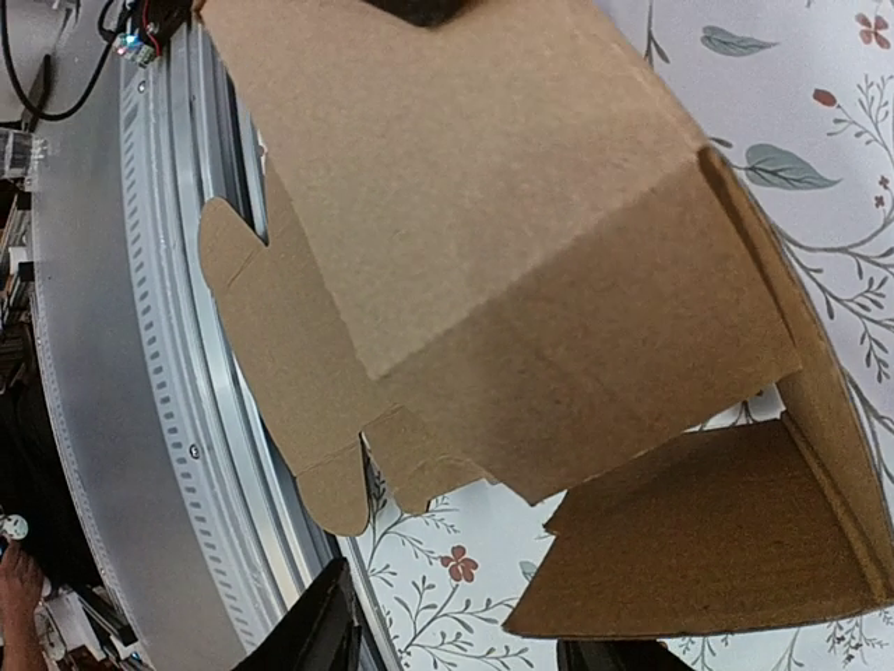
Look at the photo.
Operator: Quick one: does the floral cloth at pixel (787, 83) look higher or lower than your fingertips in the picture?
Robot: Higher.
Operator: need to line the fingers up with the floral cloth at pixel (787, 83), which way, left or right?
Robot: Right.
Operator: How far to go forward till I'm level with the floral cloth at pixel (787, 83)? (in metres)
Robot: Approx. 0.070 m.
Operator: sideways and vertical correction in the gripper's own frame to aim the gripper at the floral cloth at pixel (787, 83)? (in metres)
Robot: Right 0.106 m / up 0.113 m.
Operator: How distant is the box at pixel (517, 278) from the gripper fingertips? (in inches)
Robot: Approx. 2.7 in.
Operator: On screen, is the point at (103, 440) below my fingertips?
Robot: No.
